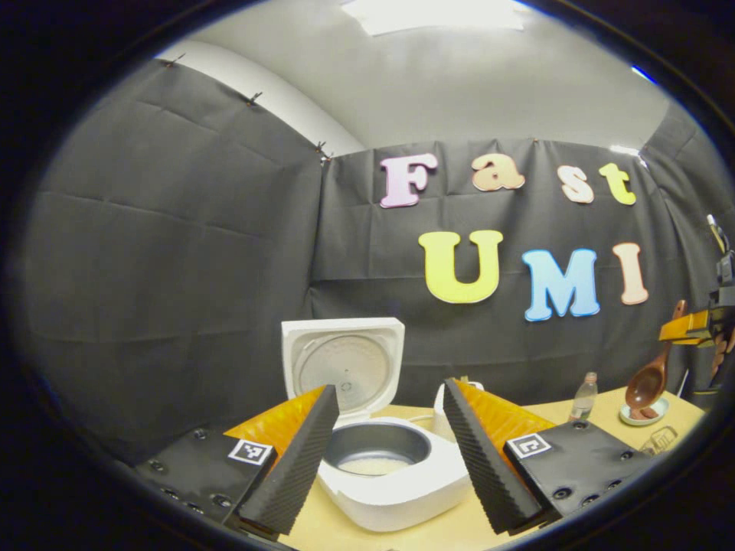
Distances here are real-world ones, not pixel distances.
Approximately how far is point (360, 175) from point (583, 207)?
1154mm

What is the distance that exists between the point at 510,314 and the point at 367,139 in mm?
3108

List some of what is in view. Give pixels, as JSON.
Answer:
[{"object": "white rice cooker", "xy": [396, 490]}, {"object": "wooden spoon", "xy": [649, 379]}, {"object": "plate", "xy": [626, 417]}]

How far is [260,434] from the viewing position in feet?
0.267

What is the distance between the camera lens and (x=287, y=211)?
1.083m

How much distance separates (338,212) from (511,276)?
0.898m

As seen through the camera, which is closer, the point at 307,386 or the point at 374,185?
the point at 307,386

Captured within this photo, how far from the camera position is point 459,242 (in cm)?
94.4

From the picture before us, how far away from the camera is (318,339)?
430mm

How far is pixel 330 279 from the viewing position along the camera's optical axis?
3.738 ft

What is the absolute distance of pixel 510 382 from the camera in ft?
2.476

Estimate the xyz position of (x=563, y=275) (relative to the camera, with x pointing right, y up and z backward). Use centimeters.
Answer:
(78.2, 0.5, -74.8)

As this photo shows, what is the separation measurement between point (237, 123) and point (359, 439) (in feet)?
4.404

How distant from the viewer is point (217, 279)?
739mm

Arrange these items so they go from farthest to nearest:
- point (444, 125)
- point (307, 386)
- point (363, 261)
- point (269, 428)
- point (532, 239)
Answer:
point (444, 125) → point (363, 261) → point (532, 239) → point (307, 386) → point (269, 428)

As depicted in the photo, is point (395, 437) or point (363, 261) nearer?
point (395, 437)

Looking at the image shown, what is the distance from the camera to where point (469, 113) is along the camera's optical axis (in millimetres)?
1913

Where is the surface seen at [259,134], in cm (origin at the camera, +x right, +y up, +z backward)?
(-52.1, 75.7, -89.6)
